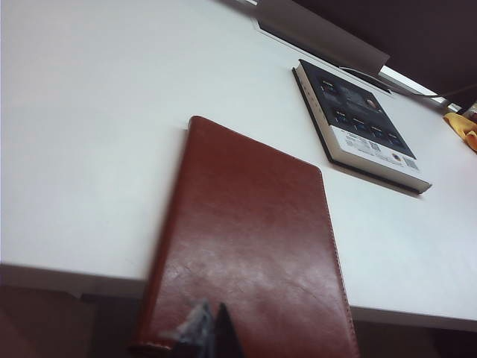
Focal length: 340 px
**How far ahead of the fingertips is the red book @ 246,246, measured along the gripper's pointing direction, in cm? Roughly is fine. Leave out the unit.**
13

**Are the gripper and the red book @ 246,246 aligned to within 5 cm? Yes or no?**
No.

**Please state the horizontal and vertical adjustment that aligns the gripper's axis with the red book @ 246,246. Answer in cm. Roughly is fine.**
right 1, down 8

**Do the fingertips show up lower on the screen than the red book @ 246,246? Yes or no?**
Yes.

